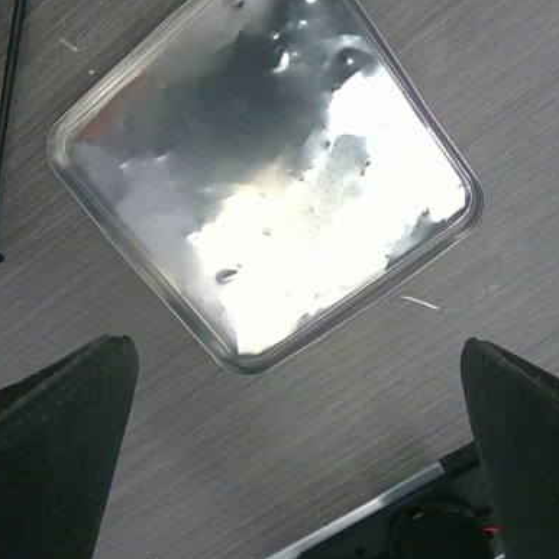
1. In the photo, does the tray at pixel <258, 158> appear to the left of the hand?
yes
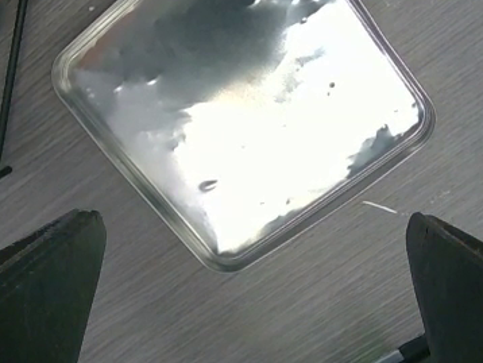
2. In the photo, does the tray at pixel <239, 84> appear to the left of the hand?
yes
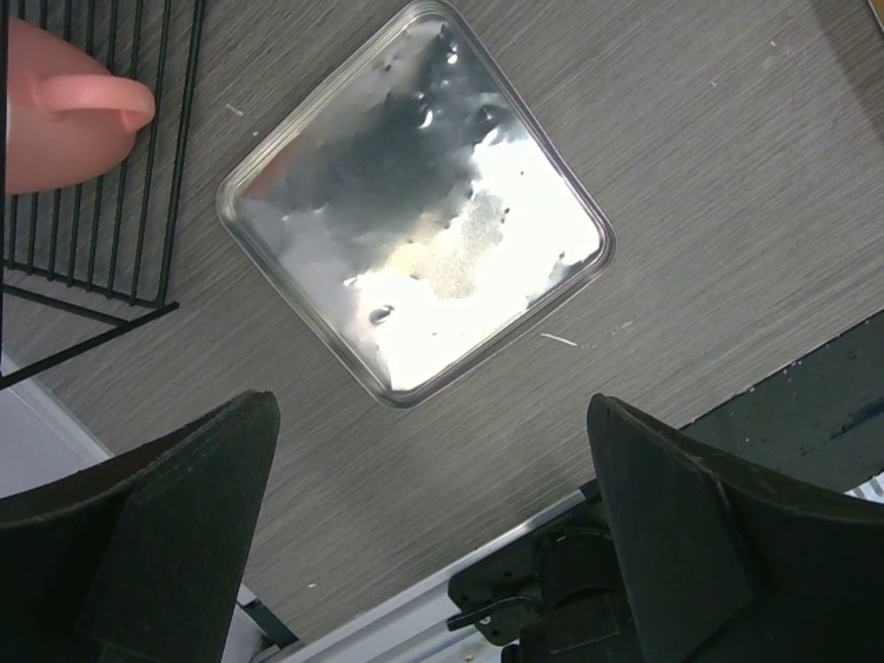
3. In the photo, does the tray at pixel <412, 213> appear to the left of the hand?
yes
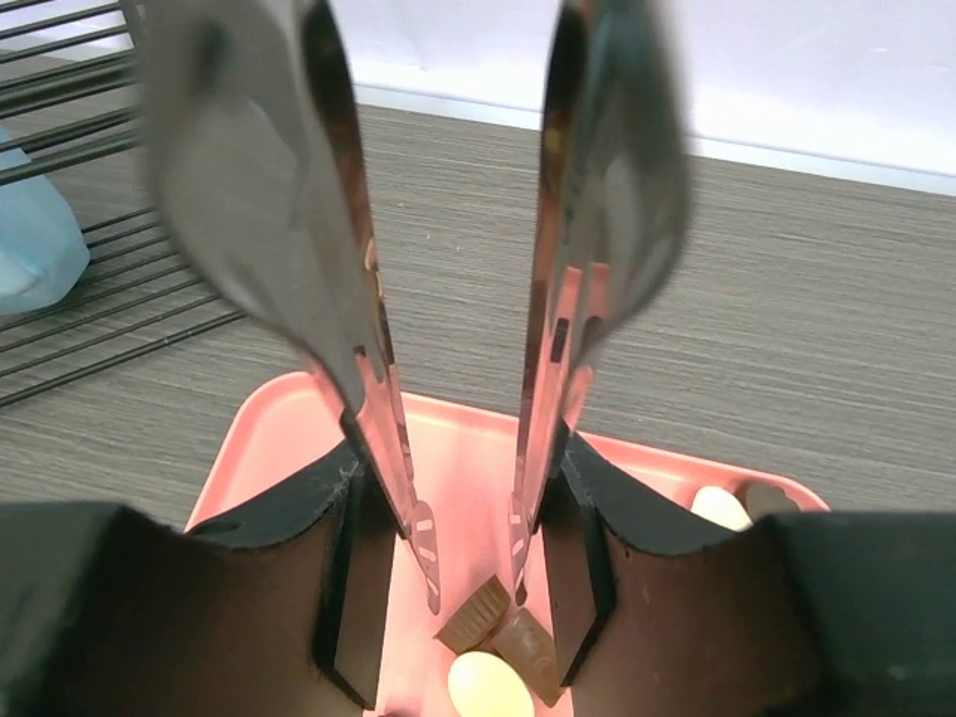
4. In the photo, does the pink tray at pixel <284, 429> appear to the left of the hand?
yes
